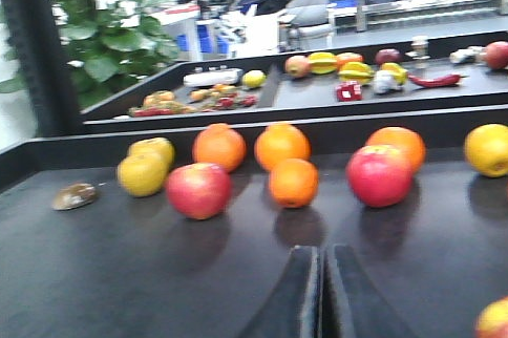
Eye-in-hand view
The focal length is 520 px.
narrower than 7 centimeters, the pinker apple at [199, 186]?
nope
Tell me the distance from the camera to the pinker apple at [199, 186]. Measure in cm.
around 78.8 centimeters
